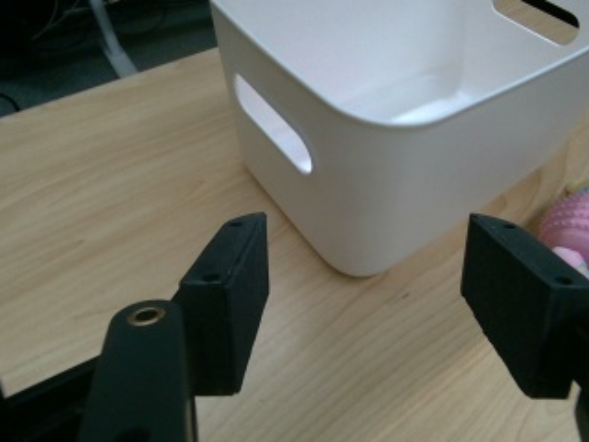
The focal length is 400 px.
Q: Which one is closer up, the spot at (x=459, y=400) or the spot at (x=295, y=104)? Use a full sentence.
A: Comparing the spot at (x=459, y=400) and the spot at (x=295, y=104), the smaller distance from the camera belongs to the spot at (x=295, y=104).
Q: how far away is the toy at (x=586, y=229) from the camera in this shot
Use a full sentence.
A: From where the picture was taken, the toy at (x=586, y=229) is about 0.246 m away.
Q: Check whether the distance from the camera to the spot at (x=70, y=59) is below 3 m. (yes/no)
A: yes
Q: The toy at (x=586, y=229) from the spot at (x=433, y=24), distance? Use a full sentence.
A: The distance of the toy at (x=586, y=229) from the spot at (x=433, y=24) is about 0.239 m.
